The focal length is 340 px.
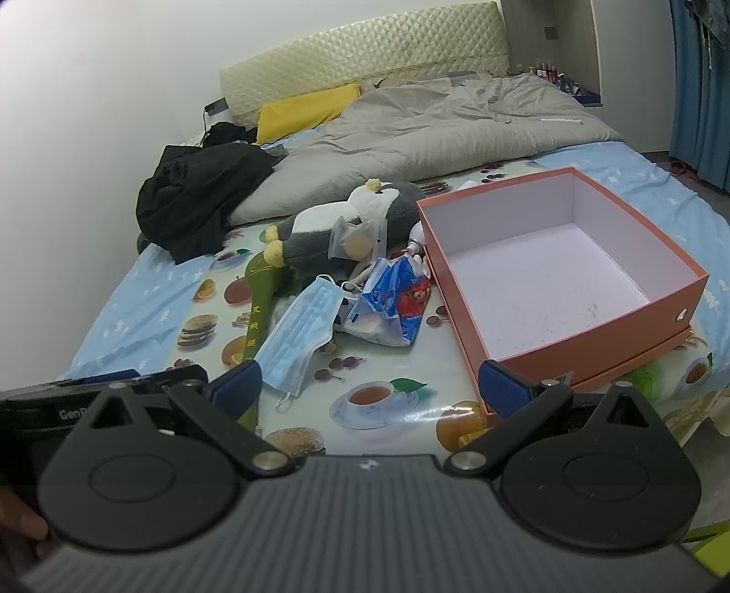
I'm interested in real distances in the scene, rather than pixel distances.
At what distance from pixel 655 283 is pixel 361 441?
0.46 m

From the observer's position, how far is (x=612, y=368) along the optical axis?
1.011 ft

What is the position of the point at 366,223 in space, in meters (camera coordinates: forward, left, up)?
(0.594, 0.008, 0.102)

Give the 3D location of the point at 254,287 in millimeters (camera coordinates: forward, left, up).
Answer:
(617, 220, -12)

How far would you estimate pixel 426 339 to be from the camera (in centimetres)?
47.2

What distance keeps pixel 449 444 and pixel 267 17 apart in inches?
92.64

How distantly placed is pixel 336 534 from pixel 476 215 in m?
0.57

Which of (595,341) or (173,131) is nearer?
(595,341)

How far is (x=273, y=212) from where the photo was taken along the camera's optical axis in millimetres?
884

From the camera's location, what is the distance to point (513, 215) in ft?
1.85

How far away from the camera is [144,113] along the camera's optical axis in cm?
161.9

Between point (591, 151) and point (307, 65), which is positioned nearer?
point (591, 151)

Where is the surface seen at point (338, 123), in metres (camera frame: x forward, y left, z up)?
(1.287, 0.134, 0.649)

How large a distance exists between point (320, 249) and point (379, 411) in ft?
0.98

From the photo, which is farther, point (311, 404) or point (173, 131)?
point (173, 131)

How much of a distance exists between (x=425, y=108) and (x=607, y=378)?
3.851 ft

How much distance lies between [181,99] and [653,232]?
2.60 meters

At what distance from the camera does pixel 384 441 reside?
369 mm

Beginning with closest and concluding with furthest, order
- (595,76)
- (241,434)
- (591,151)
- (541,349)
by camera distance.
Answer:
1. (241,434)
2. (541,349)
3. (591,151)
4. (595,76)

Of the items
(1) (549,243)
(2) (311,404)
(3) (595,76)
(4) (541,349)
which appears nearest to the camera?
(4) (541,349)

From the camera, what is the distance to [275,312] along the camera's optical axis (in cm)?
57.5

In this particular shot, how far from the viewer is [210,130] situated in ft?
6.13

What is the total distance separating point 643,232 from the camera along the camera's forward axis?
1.200ft
